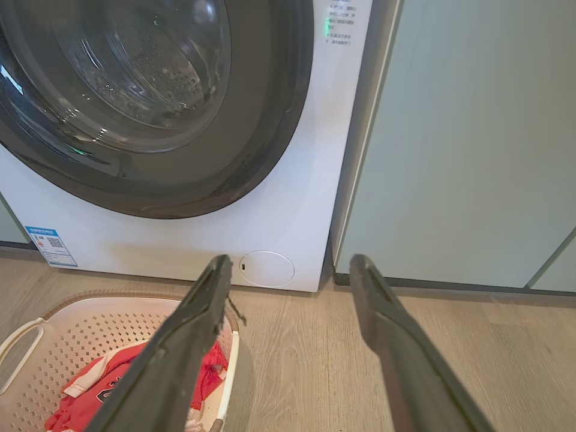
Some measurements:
basket pixel: (x=84, y=326)
